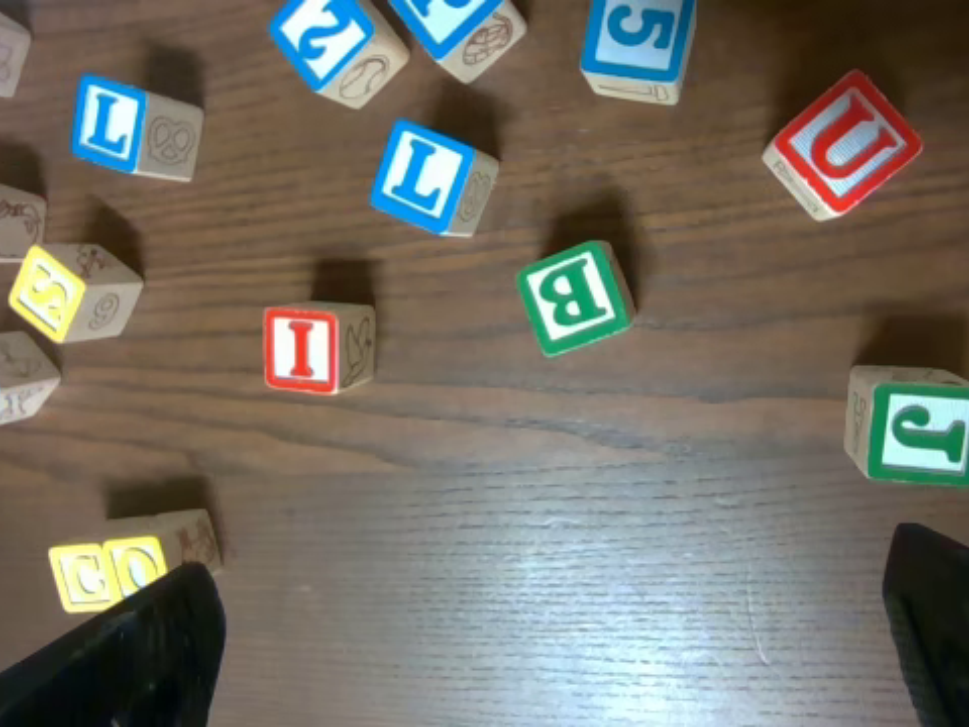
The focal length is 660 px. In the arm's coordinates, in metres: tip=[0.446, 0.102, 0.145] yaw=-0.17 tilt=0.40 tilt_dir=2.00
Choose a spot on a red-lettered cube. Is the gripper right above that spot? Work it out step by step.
Red-lettered cube: pixel (848, 142)
Going straight down, the gripper lands at: (626, 413)
Error right in the image ≈ 0.065 m
Error up in the image ≈ 0.087 m
Image right, in the arm's axes = (cos(yaw), sin(yaw)) = (cos(-0.17), sin(-0.17)) = (0.986, -0.169)
Image up, in the arm's axes = (-sin(yaw), cos(yaw)) = (0.169, 0.986)
Move = error right · image right + error up · image up = 0.065 · (0.986, -0.169) + 0.087 · (0.169, 0.986) = (0.079, 0.075) m
Goal = tip + move = (0.446, 0.102) + (0.079, 0.075) = (0.525, 0.177) m
Distance to move = √(0.079² + 0.075²) = 0.109 m
Lined up (within 0.02 m)? 0.109 ≥ 0.02, so no
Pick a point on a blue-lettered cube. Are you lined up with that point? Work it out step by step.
Blue-lettered cube: pixel (437, 178)
Going straight down, the gripper lands at: (626, 413)
Error right in the image ≈ -0.060 m
Error up in the image ≈ 0.081 m
Image right, in the arm's axes = (cos(yaw), sin(yaw)) = (cos(-0.17), sin(-0.17)) = (0.986, -0.169)
Image up, in the arm's axes = (-sin(yaw), cos(yaw)) = (0.169, 0.986)
Move = error right · image right + error up · image up = -0.060 · (0.986, -0.169) + 0.081 · (0.169, 0.986) = (-0.045, 0.090) m
Goal = tip + move = (0.446, 0.102) + (-0.045, 0.090) = (0.401, 0.192) m
Distance to move = √((-0.045)² + 0.090²) = 0.101 m
Lined up (within 0.02 m)? 0.101 ≥ 0.02, so no
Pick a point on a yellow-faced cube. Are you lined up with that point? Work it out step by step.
Yellow-faced cube: pixel (81, 564)
Going straight down, the gripper lands at: (626, 413)
Error right in the image ≈ -0.225 m
Error up in the image ≈ -0.070 m
Image right, in the arm's axes = (cos(yaw), sin(yaw)) = (cos(-0.17), sin(-0.17)) = (0.986, -0.169)
Image up, in the arm's axes = (-sin(yaw), cos(yaw)) = (0.169, 0.986)
Move = error right · image right + error up · image up = -0.225 · (0.986, -0.169) + (-0.070) · (0.169, 0.986) = (-0.234, -0.031) m
Goal = tip + move = (0.446, 0.102) + (-0.234, -0.031) = (0.212, 0.071) m
Distance to move = √((-0.234)² + (-0.031)²) = 0.236 m
Lined up (within 0.02 m)? 0.236 ≥ 0.02, so no
